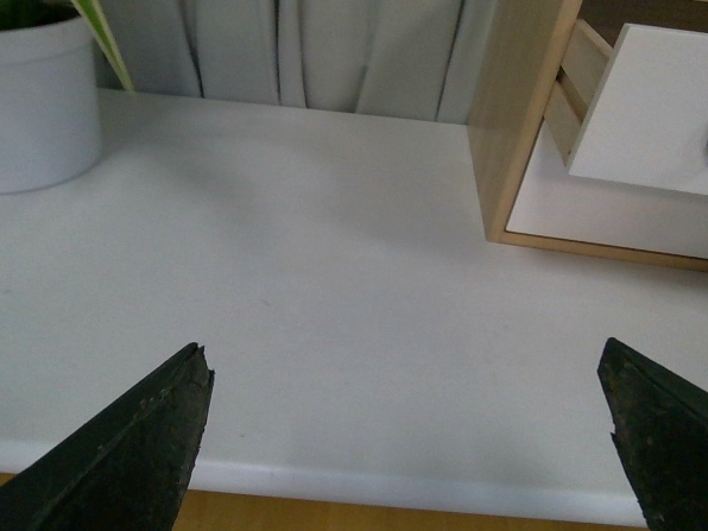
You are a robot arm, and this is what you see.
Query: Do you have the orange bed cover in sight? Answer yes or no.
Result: no
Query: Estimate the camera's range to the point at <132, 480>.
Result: 71mm
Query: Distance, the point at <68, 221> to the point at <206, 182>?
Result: 126mm
